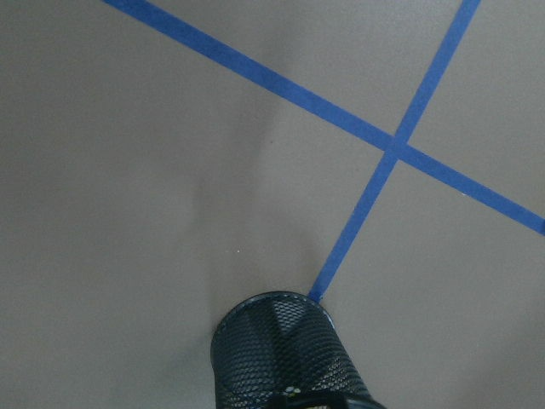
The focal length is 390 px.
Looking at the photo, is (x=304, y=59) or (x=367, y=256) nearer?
(x=304, y=59)

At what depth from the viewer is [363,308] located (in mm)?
261

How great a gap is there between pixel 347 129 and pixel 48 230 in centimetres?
17.6

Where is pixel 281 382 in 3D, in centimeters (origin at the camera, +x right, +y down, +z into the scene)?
(0.4, 8.4, 18.4)

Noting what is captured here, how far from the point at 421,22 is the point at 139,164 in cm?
17.5

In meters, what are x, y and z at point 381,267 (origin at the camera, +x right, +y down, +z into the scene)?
(0.071, 0.042, 0.255)

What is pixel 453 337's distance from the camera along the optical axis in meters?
0.28

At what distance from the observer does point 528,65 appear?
236 millimetres

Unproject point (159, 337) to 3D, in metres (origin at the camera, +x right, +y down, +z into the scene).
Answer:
(-0.070, 0.083, 0.242)

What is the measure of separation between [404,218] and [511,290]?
10.4 cm

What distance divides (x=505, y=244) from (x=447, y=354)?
0.09 metres

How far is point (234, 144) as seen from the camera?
0.22m

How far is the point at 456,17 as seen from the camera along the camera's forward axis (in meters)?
0.22

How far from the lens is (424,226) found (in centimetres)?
25.3

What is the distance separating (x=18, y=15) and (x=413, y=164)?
0.736ft

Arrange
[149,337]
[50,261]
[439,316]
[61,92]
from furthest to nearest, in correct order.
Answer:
1. [439,316]
2. [149,337]
3. [50,261]
4. [61,92]

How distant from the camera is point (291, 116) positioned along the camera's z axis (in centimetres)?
22.0

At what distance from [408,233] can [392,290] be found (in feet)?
0.13

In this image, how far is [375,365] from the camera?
0.27 m

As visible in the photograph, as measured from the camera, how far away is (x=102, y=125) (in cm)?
20.5

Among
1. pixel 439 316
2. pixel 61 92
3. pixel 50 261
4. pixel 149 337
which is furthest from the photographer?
pixel 439 316

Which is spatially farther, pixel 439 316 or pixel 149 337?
pixel 439 316

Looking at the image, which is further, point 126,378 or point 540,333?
point 540,333
